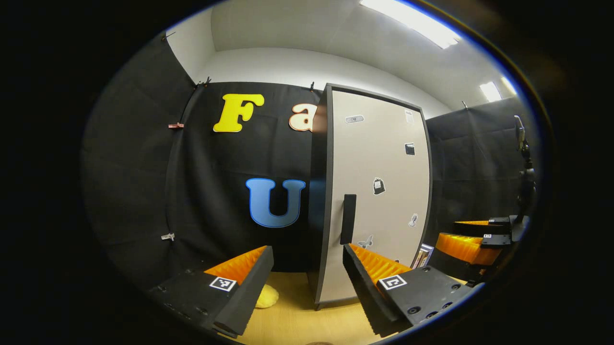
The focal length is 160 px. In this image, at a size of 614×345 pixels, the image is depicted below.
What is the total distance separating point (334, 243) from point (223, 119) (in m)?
0.869

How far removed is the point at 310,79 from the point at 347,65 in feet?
1.773

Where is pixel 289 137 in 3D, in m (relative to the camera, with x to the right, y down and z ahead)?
(-0.092, -0.245, 0.869)

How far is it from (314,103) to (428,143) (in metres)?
0.783

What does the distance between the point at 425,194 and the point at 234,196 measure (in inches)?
33.25

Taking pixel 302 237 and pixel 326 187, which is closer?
pixel 326 187

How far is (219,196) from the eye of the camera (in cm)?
71.1

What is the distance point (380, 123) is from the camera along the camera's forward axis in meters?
0.380

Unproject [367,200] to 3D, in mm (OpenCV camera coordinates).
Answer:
(159, 75, 366)

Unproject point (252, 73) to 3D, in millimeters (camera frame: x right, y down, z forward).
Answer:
(-387, -835, 837)

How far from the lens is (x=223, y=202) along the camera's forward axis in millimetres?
718

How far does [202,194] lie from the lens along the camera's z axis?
0.670 meters

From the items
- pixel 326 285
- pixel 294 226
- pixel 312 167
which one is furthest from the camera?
pixel 294 226

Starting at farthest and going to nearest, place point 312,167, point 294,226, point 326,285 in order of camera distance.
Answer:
point 294,226 → point 312,167 → point 326,285

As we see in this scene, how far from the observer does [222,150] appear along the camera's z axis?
73.0 cm

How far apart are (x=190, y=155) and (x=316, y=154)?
667mm

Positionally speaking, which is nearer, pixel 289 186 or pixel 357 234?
pixel 357 234

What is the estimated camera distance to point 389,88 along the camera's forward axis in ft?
3.723

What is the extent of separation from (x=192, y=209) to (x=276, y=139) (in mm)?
658

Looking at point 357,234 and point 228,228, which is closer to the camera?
point 357,234

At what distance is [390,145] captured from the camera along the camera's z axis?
37.5cm

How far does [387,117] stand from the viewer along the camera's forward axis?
0.380 metres

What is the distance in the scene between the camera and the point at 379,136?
1.237 ft
